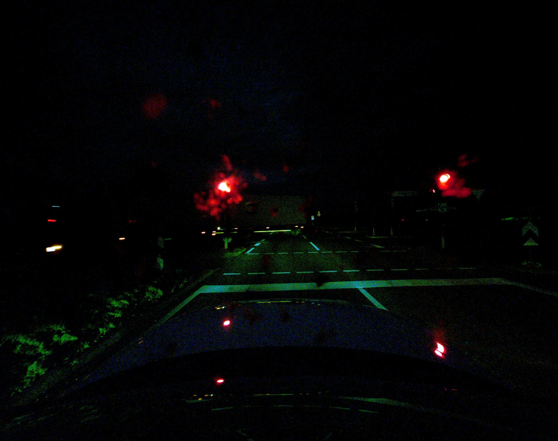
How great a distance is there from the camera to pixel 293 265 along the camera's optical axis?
7.20 meters

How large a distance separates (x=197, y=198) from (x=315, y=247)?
33.4ft

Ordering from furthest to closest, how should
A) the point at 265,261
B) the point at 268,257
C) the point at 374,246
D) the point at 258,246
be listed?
the point at 258,246, the point at 374,246, the point at 268,257, the point at 265,261

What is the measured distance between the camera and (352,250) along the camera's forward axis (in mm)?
10299

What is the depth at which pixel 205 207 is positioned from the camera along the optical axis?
54.9ft

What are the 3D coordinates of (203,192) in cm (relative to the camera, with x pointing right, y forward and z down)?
(-637, 1676, -209)

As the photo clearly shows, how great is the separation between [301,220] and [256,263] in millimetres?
13526

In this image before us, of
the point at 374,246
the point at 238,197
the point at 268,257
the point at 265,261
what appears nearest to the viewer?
the point at 265,261

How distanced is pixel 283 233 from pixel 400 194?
1285cm

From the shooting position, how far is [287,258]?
27.3 ft

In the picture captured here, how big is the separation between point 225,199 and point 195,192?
22.6 ft

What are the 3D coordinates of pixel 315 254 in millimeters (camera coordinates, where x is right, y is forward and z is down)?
(1428, 9147, 1535)

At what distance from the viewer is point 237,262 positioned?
7.76 meters

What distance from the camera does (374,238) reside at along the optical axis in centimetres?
1684

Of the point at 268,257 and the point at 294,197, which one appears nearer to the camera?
the point at 268,257

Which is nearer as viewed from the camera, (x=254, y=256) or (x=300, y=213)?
(x=254, y=256)

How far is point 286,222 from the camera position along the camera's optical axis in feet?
66.4

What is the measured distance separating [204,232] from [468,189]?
1695 centimetres

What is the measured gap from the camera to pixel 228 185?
1110cm

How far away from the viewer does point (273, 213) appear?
1980cm

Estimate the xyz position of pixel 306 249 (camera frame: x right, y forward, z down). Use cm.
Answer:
(123, 1102, 156)

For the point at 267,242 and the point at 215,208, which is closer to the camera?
the point at 267,242

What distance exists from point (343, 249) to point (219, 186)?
7.02 meters
